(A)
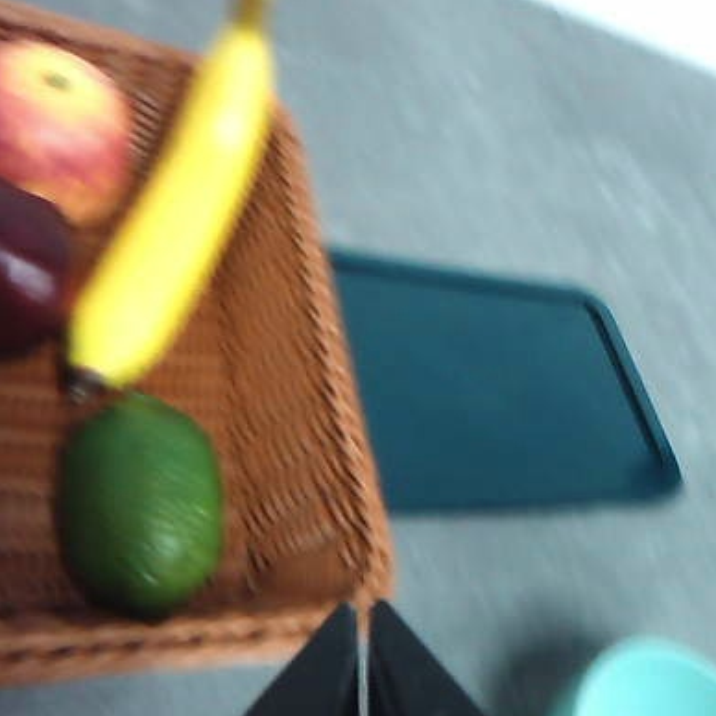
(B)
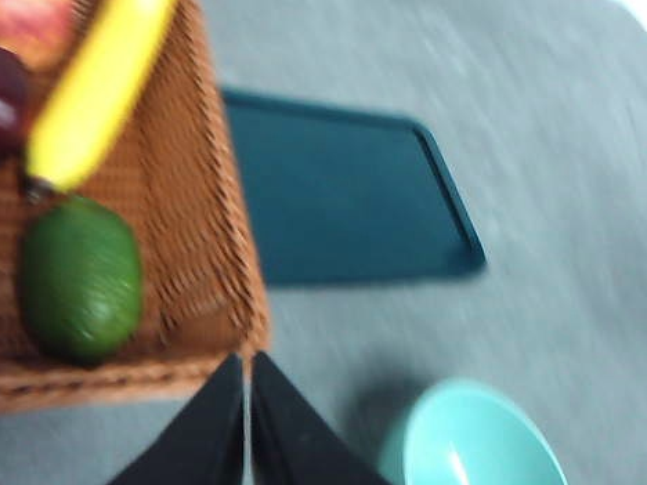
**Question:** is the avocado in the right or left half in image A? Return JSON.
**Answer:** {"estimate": "left"}

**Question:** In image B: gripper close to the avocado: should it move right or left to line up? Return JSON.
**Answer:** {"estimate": "left"}

